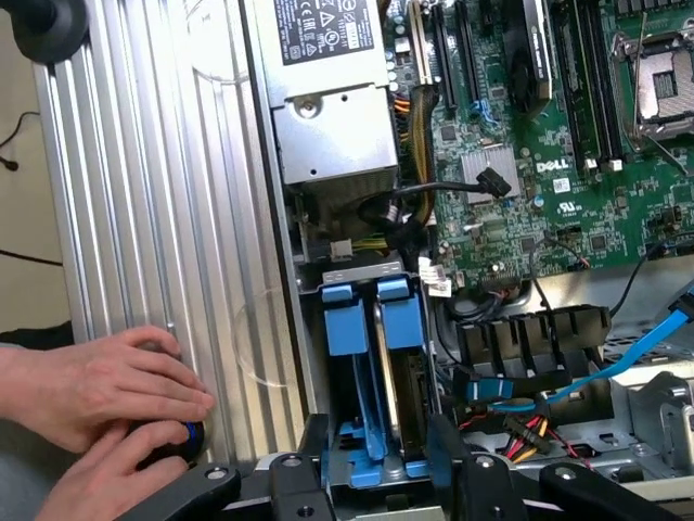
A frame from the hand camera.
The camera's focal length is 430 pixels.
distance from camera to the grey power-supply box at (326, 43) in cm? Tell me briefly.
That's 22.8 cm.
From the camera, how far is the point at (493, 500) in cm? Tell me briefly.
Estimated at 8.1 cm.
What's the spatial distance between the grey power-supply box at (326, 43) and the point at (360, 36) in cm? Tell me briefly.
The distance is about 1.8 cm.
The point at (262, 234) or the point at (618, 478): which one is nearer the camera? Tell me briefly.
The point at (618, 478) is the nearer one.
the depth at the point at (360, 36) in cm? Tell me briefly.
Looks like 22.7 cm.
